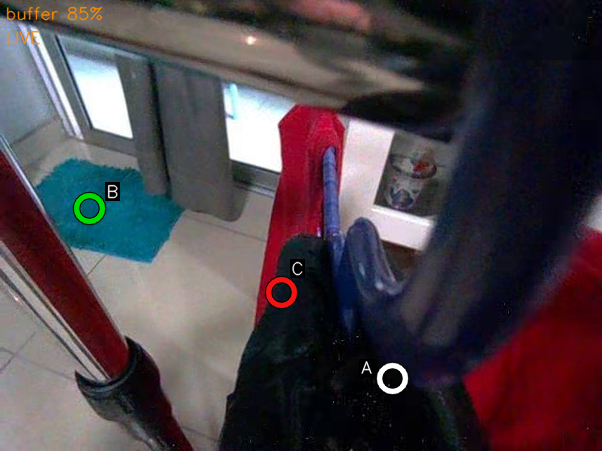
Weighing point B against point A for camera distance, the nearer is point A.
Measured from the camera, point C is seven centimetres away.
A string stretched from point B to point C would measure one hundred sixteen centimetres.
